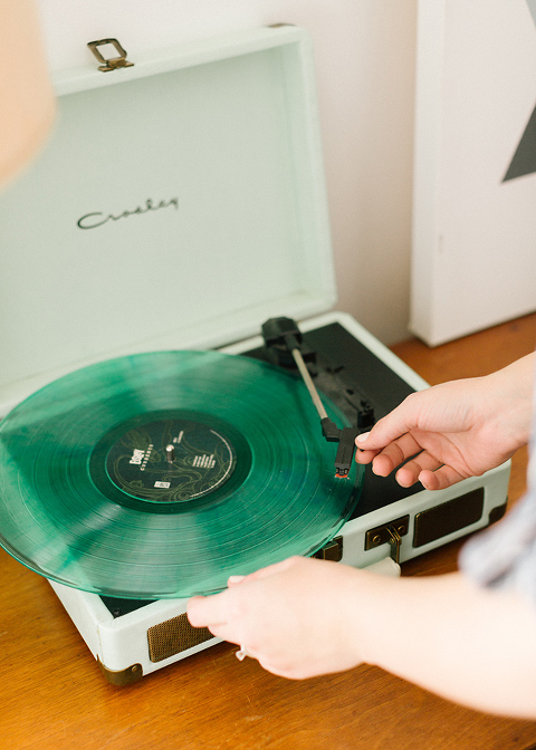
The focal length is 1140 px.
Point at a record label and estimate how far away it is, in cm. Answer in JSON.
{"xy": [171, 461], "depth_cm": 89.0}
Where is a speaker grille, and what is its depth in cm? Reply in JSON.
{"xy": [174, 637], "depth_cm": 81.1}
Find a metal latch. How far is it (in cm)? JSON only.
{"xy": [113, 59], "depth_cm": 90.8}
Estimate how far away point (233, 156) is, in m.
1.024
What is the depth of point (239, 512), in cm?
83.8
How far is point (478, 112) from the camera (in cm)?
103.6
